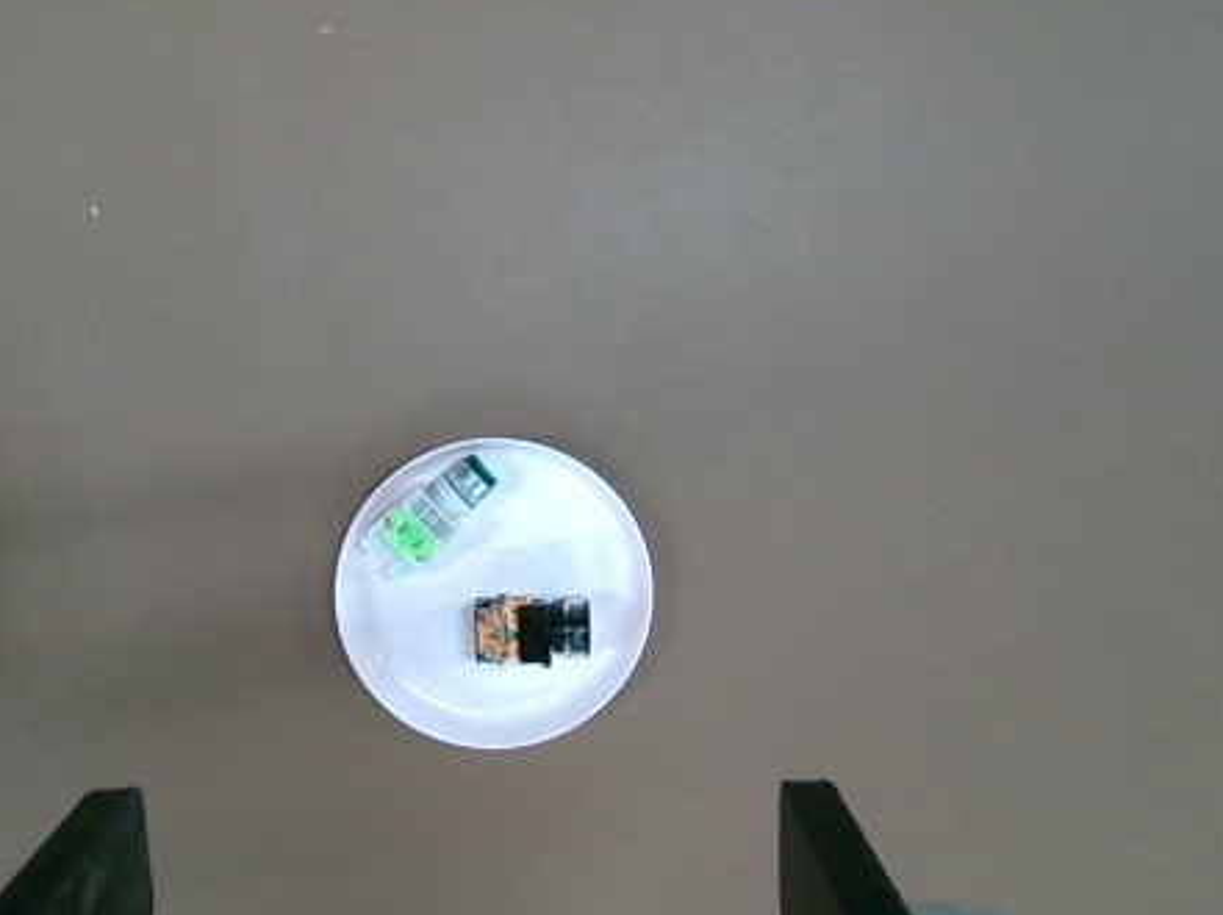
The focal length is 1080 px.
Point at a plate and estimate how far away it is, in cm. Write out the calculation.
Position in the image: (556, 533)
Edges: (336, 593), (653, 593)
Apparent size = 653 - 336 = 317 px
True size ~ 18.4 cm
Depth = focal length * true size / apparent size = 1080 * 18.4 / 317 = 62.7 cm
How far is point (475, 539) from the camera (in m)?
0.633
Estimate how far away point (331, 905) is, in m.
0.654
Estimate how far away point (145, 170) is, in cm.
60.9
